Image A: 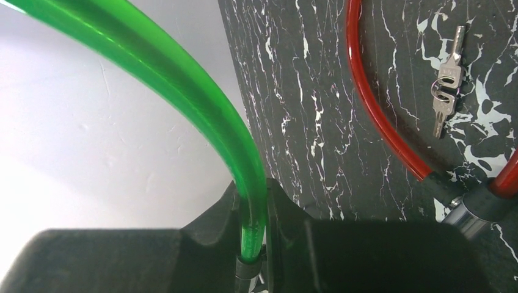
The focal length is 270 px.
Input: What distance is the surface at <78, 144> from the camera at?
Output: 67.9 centimetres.
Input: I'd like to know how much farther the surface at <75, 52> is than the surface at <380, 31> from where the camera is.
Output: 39.4 centimetres.
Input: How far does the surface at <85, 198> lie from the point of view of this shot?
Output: 71.7 centimetres.
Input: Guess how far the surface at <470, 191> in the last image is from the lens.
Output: 18.9 centimetres.
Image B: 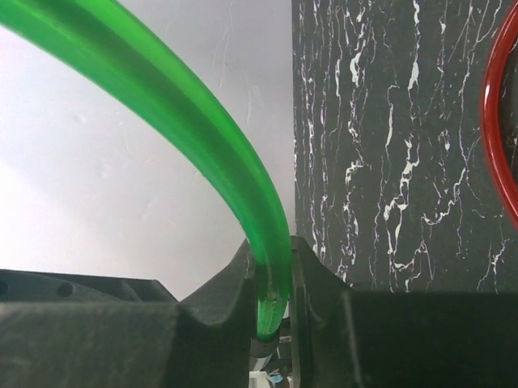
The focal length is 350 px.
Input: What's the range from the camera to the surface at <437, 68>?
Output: 31.2 centimetres.
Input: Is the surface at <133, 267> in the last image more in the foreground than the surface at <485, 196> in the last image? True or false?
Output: False.
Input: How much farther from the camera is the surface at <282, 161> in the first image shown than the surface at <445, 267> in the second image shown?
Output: 26.8 centimetres.
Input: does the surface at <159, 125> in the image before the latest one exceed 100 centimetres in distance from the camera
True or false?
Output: False.
